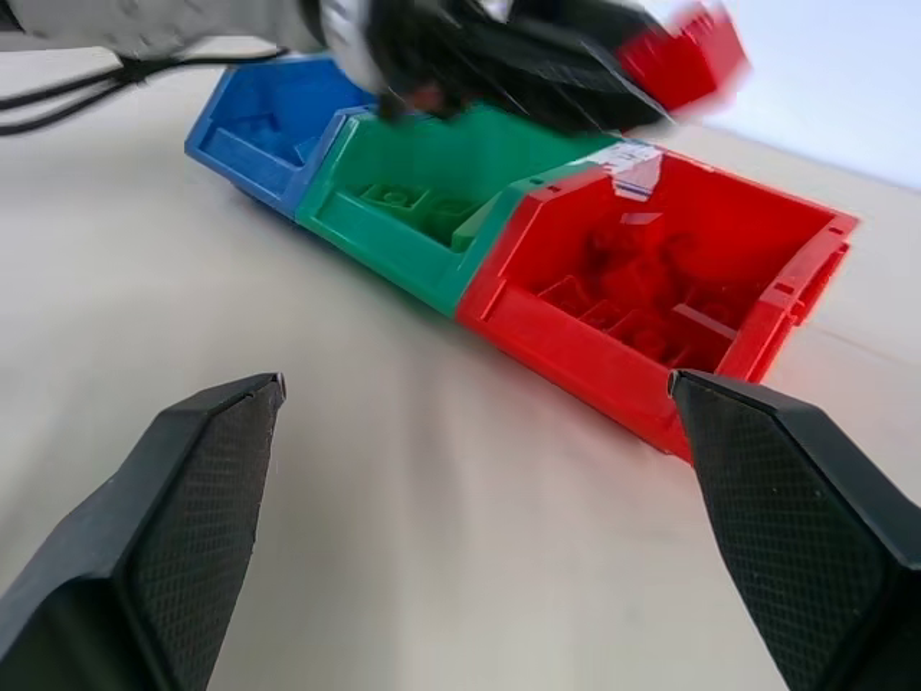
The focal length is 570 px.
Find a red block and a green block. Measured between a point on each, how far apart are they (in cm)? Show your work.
Red block: pixel (602, 305), depth ≈ 26.9 cm
Green block: pixel (413, 197), depth ≈ 33.4 cm
Gap in the image plane ≈ 11.5 cm
Depth gap = 33.4 - 26.9 = 6.5 cm
Straight-line distance = √(gap in the image plane² + depth gap²) = √(11.5² + 6.5²) = 13.2 cm
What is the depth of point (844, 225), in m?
0.276
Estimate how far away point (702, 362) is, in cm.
25.1
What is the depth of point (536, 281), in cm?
28.2
